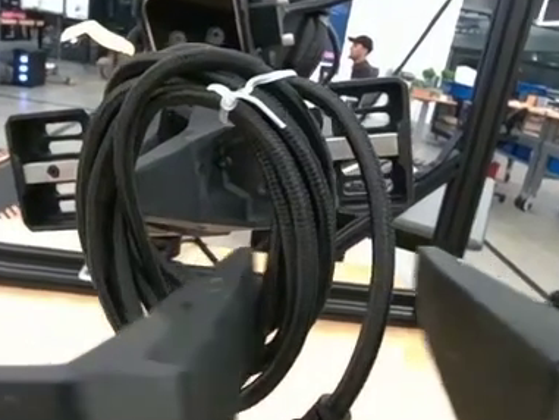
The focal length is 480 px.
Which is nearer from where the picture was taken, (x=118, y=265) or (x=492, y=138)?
(x=118, y=265)

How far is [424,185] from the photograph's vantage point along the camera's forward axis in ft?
1.812

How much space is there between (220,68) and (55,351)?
440 millimetres

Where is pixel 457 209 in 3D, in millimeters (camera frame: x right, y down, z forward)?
(213, -1, 564)

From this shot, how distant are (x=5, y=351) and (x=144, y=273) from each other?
0.410 meters

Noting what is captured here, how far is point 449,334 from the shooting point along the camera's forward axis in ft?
0.291

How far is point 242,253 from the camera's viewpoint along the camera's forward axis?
102 millimetres

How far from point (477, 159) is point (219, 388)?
0.531 metres

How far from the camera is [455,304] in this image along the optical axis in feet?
0.282

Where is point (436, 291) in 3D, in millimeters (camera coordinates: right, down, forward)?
(31, 16, 94)

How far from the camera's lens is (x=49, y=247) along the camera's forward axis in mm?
616

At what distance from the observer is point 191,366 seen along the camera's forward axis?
0.062 meters

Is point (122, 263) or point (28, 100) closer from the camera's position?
point (122, 263)

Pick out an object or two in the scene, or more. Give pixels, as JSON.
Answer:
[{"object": "black USB-C cable", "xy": [256, 176]}, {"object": "white tie", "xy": [250, 99]}]

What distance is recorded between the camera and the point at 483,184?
56.0 centimetres

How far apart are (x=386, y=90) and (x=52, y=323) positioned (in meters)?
0.446

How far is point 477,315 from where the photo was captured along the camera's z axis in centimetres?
7.8

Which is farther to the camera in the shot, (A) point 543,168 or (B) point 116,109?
(A) point 543,168
